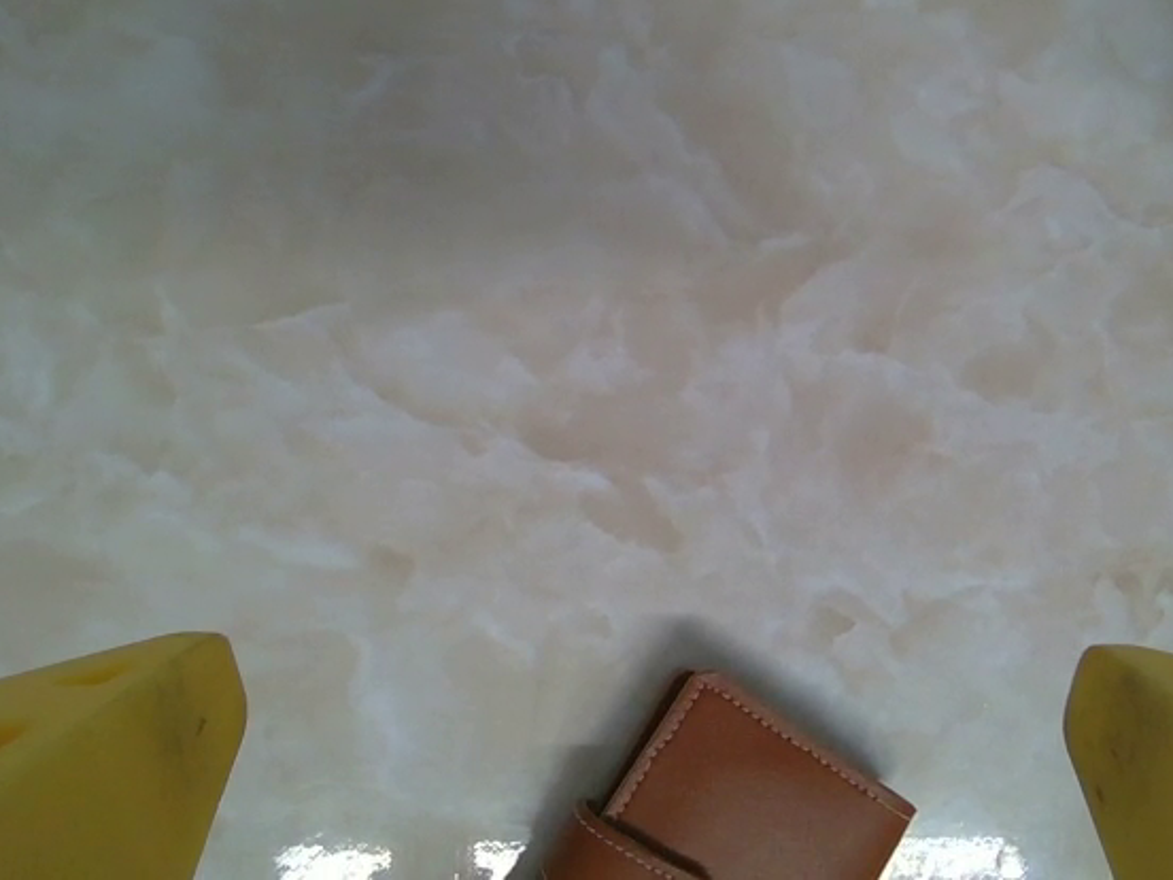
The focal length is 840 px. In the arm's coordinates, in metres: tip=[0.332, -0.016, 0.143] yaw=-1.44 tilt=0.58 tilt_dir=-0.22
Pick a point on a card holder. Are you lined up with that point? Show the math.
Card holder: pixel (727, 796)
Going straight down, the gripper lands at: (544, 547)
Offset right in the picture ≈ 0.046 m
Offset up in the picture ≈ -0.060 m
Picture right, in the arm's axes = (cos(yaw), sin(yaw)) = (cos(-1.44), sin(-1.44)) = (0.130, -0.991)
Picture up, in the arm's axes = (-sin(yaw), cos(yaw)) = (0.991, 0.130)
Move = offset right * picture right + offset up * picture up = 0.046 * (0.130, -0.991) + (-0.060) * (0.991, 0.130) = (-0.053, -0.053) m
Target = tip + move = (0.332, -0.016) + (-0.053, -0.053) = (0.279, -0.069) m
Length of the move = sqrt((-0.053)^2 + (-0.053)^2) = 0.075 m
Lined up (within 0.02 m)? 0.075 >= 0.02, so no
